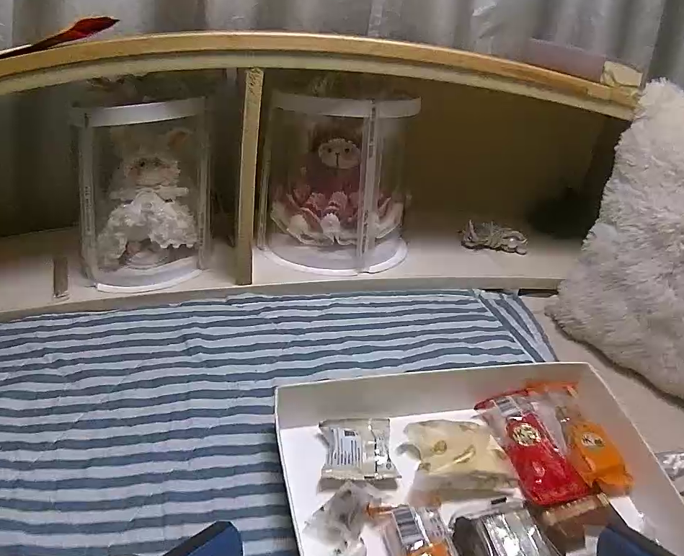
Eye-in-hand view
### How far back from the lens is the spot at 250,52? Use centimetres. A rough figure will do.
Roughly 50 centimeters.

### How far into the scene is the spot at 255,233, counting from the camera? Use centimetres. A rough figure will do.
About 71 centimeters.

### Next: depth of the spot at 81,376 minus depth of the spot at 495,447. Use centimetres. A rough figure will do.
Roughly 7 centimeters farther from the camera.

